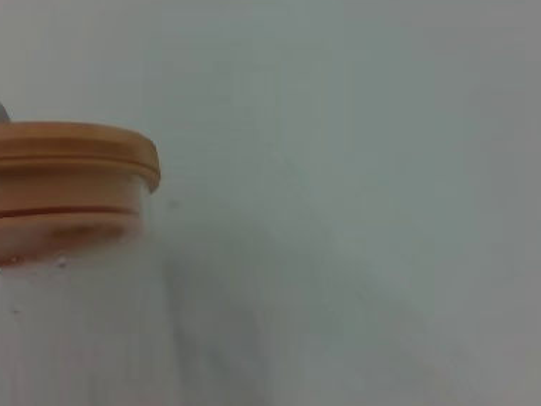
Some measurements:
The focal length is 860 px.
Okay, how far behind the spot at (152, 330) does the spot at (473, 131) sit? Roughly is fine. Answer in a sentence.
Along the depth axis, the spot at (473, 131) lies beyond the spot at (152, 330) by 73 millimetres.
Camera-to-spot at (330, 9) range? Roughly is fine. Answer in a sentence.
Seen from the camera, the spot at (330, 9) lies at a depth of 450 millimetres.
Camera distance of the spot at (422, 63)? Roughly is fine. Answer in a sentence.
The range from the camera to the spot at (422, 63) is 429 millimetres.
